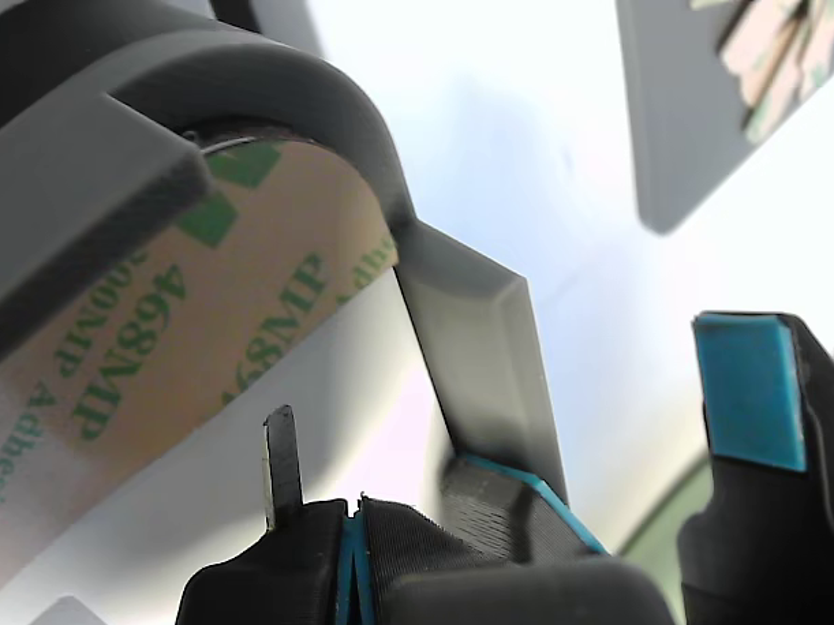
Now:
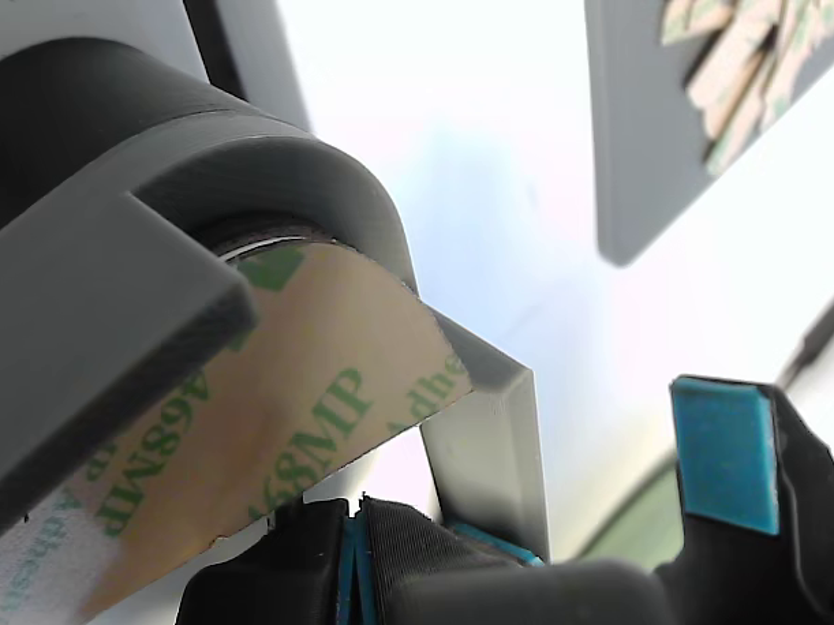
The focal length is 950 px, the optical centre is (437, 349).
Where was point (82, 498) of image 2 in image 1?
[57, 394]
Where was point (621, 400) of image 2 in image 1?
[670, 374]
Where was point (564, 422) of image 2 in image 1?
[611, 394]
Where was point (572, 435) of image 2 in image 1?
[620, 409]
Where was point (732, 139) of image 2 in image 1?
[771, 107]
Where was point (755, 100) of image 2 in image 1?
[792, 68]
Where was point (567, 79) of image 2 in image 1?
[596, 41]
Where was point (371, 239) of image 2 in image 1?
[359, 150]
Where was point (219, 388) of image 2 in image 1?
[197, 286]
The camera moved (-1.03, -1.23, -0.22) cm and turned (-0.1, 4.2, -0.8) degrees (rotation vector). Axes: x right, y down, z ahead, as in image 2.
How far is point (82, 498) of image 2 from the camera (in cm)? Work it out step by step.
Same point in image 1: (57, 394)
Lens distortion: too large to triangulate
Estimated depth ≈ 9.7 cm
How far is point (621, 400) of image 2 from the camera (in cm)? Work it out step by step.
Same point in image 1: (670, 374)
Lens distortion: small
Without the rotation = (670, 374) rotated by (0.1, -4.2, 0.8) degrees = (597, 375)
Parallax in y = 375 − 400 = -25 px
Pixels from centre = 375 − 349 = 26 px
Depth = (focal length × move down − pixels from centre × move ahead) ÷ parallax = (950 × (-1.23) − 26 × (-0.22)) ÷ (-25) = (-1168.5 − (-5.72)) ÷ (-25) = -1162.78 ÷ (-25) = 46.5 cm
